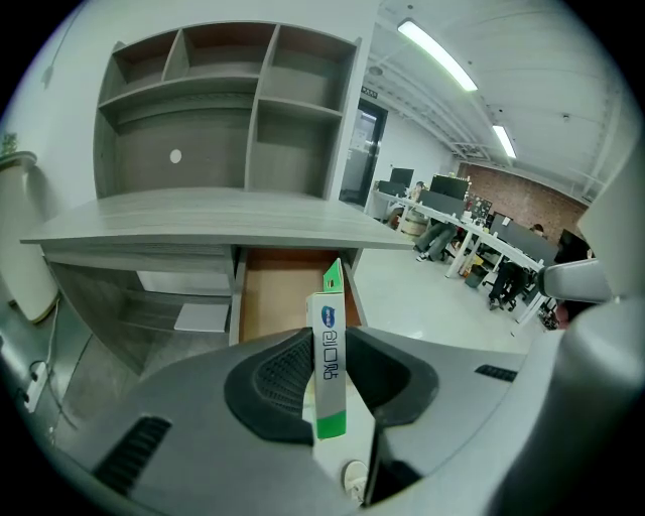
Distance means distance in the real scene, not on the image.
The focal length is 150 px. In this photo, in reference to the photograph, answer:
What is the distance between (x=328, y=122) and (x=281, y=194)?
0.973 feet

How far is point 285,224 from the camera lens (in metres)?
0.212

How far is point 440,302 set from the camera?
4.140 ft

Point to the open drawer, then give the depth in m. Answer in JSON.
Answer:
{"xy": [278, 293], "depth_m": 0.275}

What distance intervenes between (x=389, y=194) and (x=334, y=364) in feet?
10.759

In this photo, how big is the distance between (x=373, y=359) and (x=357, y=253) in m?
0.217

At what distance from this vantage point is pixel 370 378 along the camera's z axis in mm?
73

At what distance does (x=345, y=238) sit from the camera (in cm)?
20.4

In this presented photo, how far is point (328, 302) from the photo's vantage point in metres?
0.111

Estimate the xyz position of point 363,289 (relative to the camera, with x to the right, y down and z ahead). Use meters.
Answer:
(0.353, 0.296, 1.289)

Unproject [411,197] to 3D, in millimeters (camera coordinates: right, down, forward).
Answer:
(1565, -1042, 2366)

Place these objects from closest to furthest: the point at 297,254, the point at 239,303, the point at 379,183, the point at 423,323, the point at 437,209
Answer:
the point at 239,303 → the point at 297,254 → the point at 423,323 → the point at 437,209 → the point at 379,183

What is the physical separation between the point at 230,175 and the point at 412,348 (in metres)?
0.635

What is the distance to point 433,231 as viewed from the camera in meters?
2.178

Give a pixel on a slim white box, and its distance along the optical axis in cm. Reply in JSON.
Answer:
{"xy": [330, 343], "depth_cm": 10.4}

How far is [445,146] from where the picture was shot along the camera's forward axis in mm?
2972

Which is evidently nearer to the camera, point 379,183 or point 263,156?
point 263,156

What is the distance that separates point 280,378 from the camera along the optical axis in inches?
2.60

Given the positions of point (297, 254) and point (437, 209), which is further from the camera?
point (437, 209)
